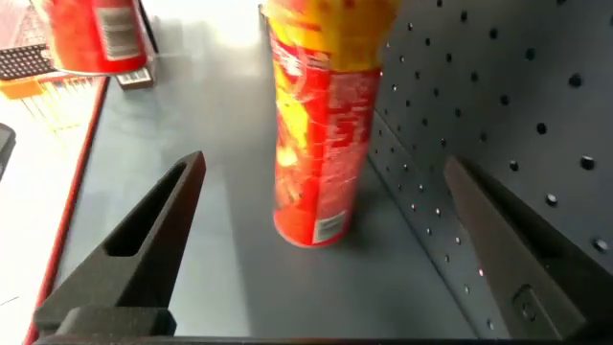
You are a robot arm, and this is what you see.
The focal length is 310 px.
Range to the point at x=375, y=193? Round it. Use a full sentence.
Answer:
From the look of it, the point at x=375, y=193 is 32 cm from the camera.
Pick the nearer of the point at x=378, y=23 and the point at x=97, y=310. Use a full sentence.
Answer:
The point at x=378, y=23 and the point at x=97, y=310 differ in depth, and the closer of them is the point at x=97, y=310.
Depth to the point at x=155, y=326, please. Round it. Use a full sentence.
Answer:
The distance between the lens and the point at x=155, y=326 is 6 cm.
What is the Euclidean distance between the point at x=546, y=300 and the point at x=195, y=132? Round it. Use a full sentence.
Answer:
The point at x=546, y=300 and the point at x=195, y=132 sit about 36 cm from each other.
Is the separation between the point at x=546, y=300 and the camera under 20 cm? Answer yes or no.
Answer:
yes
Which is more close to camera, the point at x=602, y=134 or the point at x=195, y=132? Use a full sentence.
Answer:
In the comparison between the point at x=602, y=134 and the point at x=195, y=132, the closer to the camera is the point at x=602, y=134.
